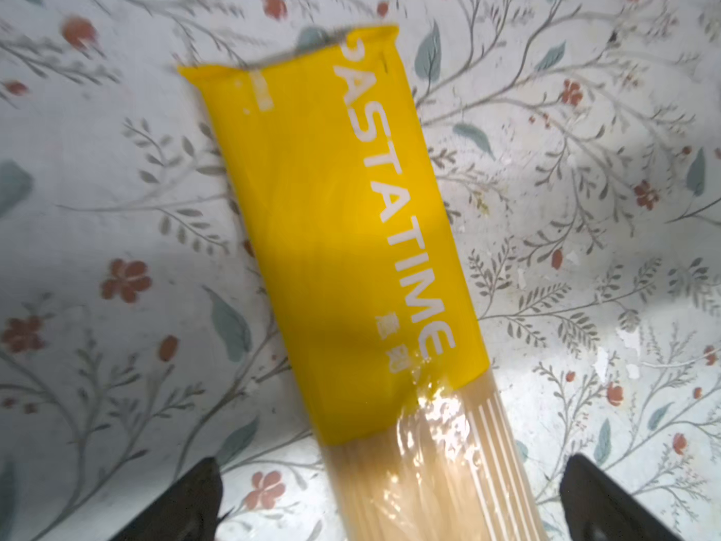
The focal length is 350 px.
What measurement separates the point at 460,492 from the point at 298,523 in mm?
69

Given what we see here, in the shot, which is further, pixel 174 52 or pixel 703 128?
pixel 703 128

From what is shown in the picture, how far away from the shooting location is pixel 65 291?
13.9 cm

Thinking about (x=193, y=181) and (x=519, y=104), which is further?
(x=519, y=104)

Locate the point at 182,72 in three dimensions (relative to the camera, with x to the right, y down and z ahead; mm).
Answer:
(-73, -77, 154)

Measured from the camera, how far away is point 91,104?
146 millimetres

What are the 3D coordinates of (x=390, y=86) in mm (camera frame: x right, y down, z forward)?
(13, -71, 144)

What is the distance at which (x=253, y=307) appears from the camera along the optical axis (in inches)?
5.95

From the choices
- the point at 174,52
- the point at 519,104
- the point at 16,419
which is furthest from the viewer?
the point at 519,104

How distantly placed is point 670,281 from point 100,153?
30.2cm

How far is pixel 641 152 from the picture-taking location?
0.662 feet

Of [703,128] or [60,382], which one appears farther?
[703,128]

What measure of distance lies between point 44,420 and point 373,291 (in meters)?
0.126

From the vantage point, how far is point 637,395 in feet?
0.610

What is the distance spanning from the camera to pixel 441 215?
14.7 cm

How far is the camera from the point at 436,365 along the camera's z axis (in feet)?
0.450

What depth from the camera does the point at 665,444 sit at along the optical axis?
0.187m

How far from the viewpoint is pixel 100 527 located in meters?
0.133

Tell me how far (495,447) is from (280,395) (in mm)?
97

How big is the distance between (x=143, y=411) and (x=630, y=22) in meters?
0.330

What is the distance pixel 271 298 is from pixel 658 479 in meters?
0.236

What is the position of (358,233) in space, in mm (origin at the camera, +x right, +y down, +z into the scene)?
(0, -13, 136)

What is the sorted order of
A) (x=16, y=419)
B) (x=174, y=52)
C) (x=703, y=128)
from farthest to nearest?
(x=703, y=128) → (x=174, y=52) → (x=16, y=419)
